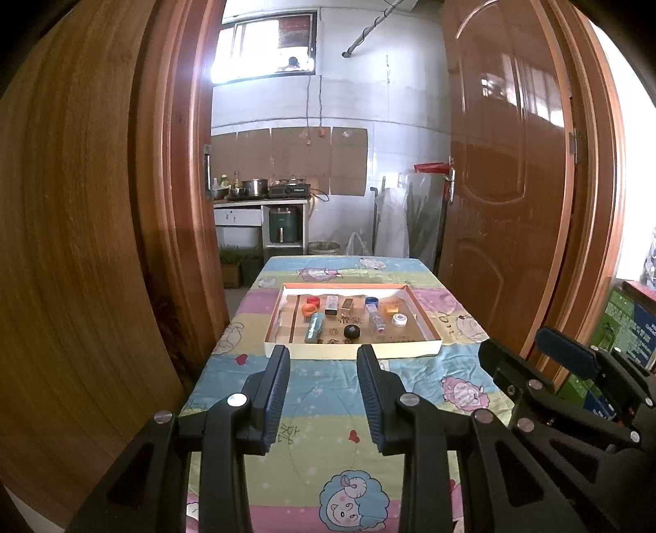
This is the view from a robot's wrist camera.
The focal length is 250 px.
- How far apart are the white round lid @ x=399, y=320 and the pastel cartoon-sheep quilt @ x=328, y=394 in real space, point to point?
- approximately 0.222 m
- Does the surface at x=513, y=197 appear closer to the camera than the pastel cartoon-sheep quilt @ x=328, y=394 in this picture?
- no
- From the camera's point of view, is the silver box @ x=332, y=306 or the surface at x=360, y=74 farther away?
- the surface at x=360, y=74
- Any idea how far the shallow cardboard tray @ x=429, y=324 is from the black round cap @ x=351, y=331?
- approximately 0.149 m
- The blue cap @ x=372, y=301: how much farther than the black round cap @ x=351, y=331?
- approximately 0.102 m
